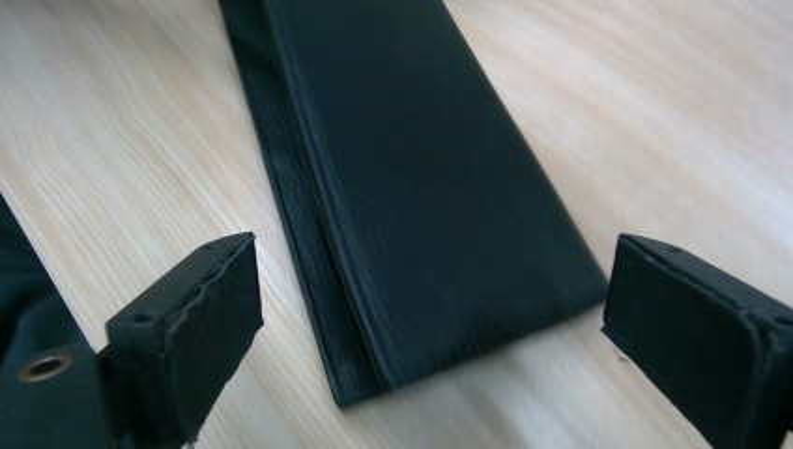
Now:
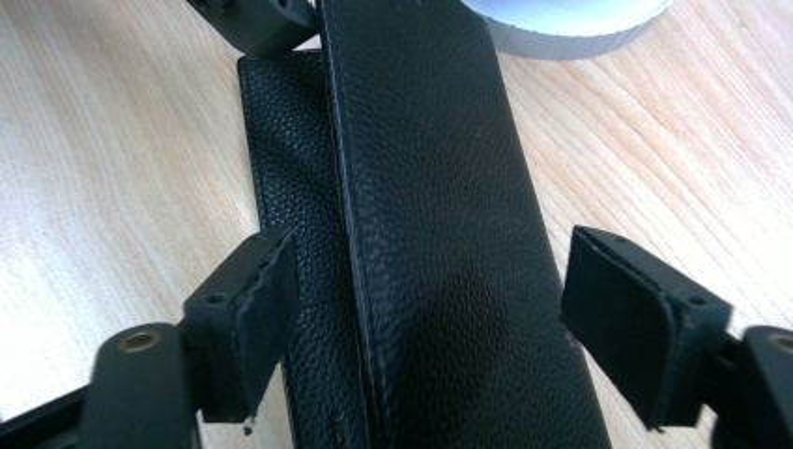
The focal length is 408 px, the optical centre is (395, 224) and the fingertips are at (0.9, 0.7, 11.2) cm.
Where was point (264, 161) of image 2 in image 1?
[249, 65]
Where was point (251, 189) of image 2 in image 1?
[243, 95]
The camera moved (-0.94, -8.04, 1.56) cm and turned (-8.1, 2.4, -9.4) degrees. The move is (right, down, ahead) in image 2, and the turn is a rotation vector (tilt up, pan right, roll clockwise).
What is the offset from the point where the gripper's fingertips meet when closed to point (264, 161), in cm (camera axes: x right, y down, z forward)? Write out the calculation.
Same point in image 1: (249, 65)
Lens distortion: small
With the camera's turn undone = (249, 65) rotated by (8.1, -2.4, 9.4) degrees = (253, -35)
Parallax in y = -35 − 161 = -196 px
Pixels from centre = -35 − 224 = -259 px
Depth = (focal length × move down − pixels from centre × move ahead) / parallax = (408 × (-8.04) − (-259) × 1.56) / (-196) = (-3280.32 − (-404.04)) / (-196) = -2876.28 / (-196) = 14.7 cm
Right of the camera = (x − centre x) × depth / focal length = (264 − 395) × 14.7 / 408 = -4.7 cm
Down from the camera = (y − centre y) × depth / focal length = (161 − 224) × 14.7 / 408 = -2.3 cm
Offset = (right, down, depth) − fingertips = (-4.7, -2.3, 14.7) − (0.9, 0.7, 11.2) = (-5.6, -3.0, 3.5) cm
Between the fingers? no
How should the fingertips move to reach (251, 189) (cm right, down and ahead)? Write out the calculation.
Same point in image 1: (243, 95)
Lens distortion: small
With the camera's turn undone = (243, 95) rotated by (8.1, -2.4, 9.4) degrees = (243, -2)
Parallax in y = -2 − 189 = -191 px
Pixels from centre = -2 − 224 = -226 px
Depth = (focal length × move down − pixels from centre × move ahead) / parallax = (408 × (-8.04) − (-226) × 1.56) / (-191) = (-3280.32 − (-352.56)) / (-191) = -2927.76 / (-191) = 15.3 cm
Right of the camera = (x − centre x) × depth / focal length = (251 − 395) × 15.3 / 408 = -5.4 cm
Down from the camera = (y − centre y) × depth / focal length = (189 − 224) × 15.3 / 408 = -1.3 cm
Offset = (right, down, depth) − fingertips = (-5.4, -1.3, 15.3) − (0.9, 0.7, 11.2) = (-6.3, -2.0, 4.1) cm
Between the fingers? no
